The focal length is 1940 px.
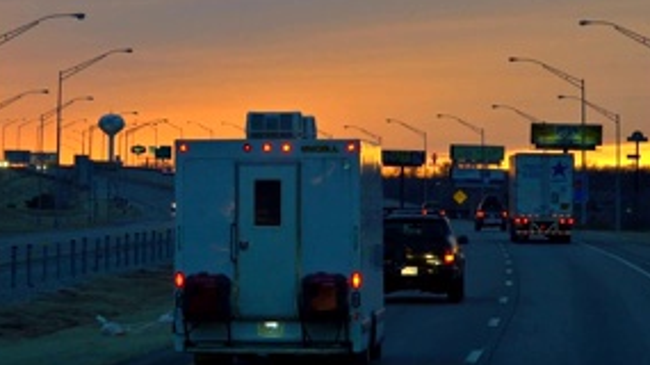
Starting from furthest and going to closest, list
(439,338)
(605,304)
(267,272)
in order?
1. (605,304)
2. (439,338)
3. (267,272)

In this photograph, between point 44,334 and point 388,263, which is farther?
point 388,263

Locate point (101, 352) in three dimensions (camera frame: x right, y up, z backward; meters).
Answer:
(-3.25, -2.47, -28.08)

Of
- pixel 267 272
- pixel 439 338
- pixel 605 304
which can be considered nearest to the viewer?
pixel 267 272

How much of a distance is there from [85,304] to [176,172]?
2182 cm

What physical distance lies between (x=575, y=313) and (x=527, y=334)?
20.9 ft

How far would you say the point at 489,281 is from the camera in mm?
54338

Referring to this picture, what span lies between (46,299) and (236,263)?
21727 millimetres

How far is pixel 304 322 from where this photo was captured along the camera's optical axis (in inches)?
915

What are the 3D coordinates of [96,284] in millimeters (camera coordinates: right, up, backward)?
(-6030, -2688, -51041)

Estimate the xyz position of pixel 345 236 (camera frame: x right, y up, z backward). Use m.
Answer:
(0.24, -0.64, -23.31)

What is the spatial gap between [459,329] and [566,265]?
31.8 metres

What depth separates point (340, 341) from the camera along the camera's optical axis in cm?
2325

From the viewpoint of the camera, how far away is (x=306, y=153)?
925 inches

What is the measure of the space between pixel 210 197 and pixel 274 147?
0.99 metres

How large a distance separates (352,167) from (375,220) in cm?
204

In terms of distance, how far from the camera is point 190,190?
23.6 metres

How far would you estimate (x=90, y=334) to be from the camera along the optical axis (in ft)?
112

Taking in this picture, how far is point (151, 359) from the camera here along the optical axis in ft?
89.7

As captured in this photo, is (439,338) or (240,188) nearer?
(240,188)

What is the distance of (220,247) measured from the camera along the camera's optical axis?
23.4 metres

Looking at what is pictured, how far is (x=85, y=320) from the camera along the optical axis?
41.1 m
